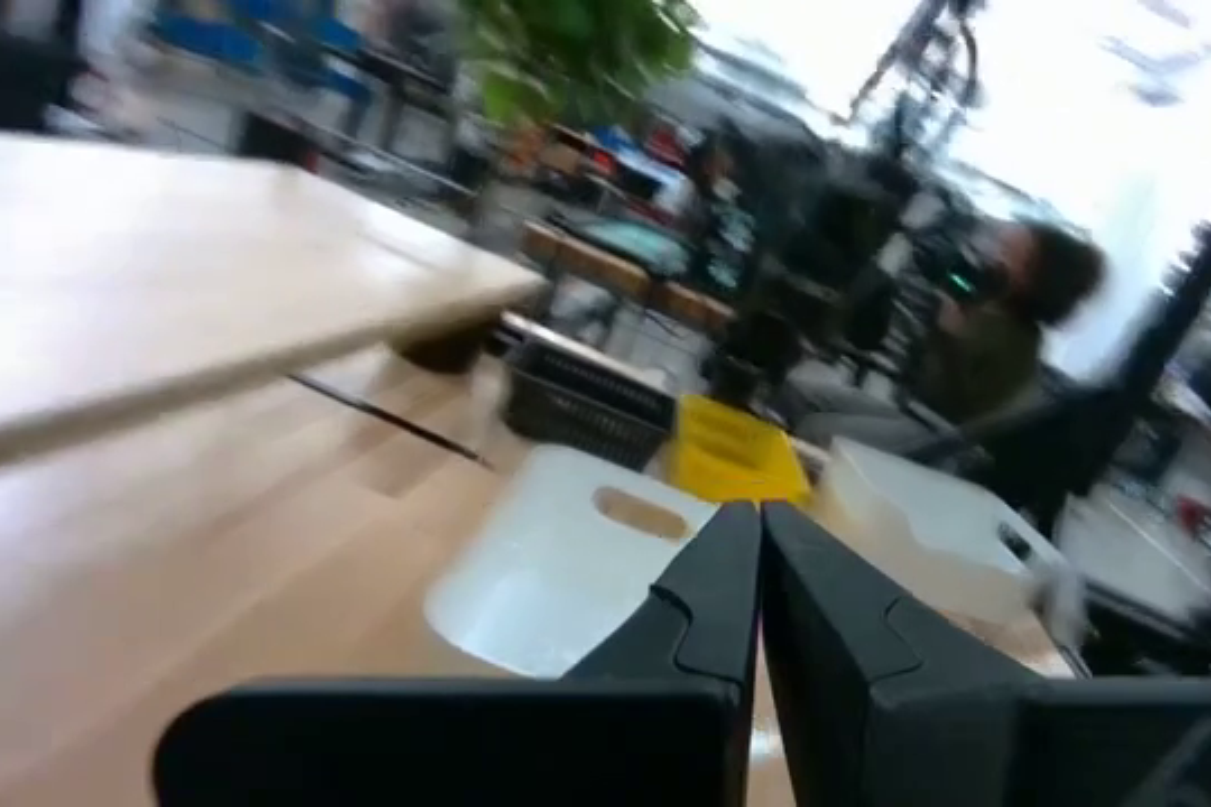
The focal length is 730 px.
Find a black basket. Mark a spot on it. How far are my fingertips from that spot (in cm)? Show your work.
Where the fingertips would meet: pixel (770, 538), depth ≈ 11.0 cm
Black basket: pixel (579, 406), depth ≈ 61.2 cm
Ahead = object depth − fingertip depth = 61.2 − 11.0 = 50.2 cm
Right of the fingertips ≈ -11.3 cm
Down from the fingertips ≈ -2.3 cm
Straight-line distance = √(ahead² + right² + down²) = √(50.2² + (-11.3)² + (-2.3)²) = 51.5 cm
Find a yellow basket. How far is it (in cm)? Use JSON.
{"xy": [725, 478], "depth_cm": 60.7}
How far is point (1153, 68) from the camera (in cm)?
349.2
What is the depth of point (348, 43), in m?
4.16
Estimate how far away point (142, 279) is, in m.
0.25
